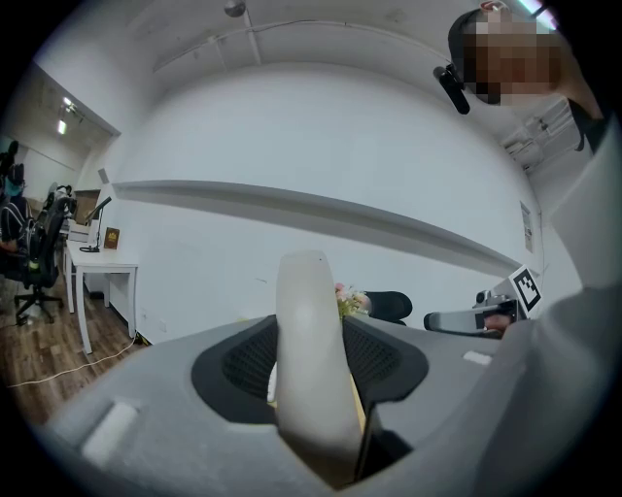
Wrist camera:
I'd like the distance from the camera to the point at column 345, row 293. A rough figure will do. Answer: 0.54m
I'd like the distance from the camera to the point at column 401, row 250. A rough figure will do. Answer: 0.83m
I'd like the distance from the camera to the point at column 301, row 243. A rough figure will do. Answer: 0.85m
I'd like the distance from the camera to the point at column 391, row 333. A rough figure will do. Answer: 0.06m
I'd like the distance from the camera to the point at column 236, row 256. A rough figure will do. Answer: 0.86m
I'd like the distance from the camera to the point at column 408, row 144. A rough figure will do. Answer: 0.73m
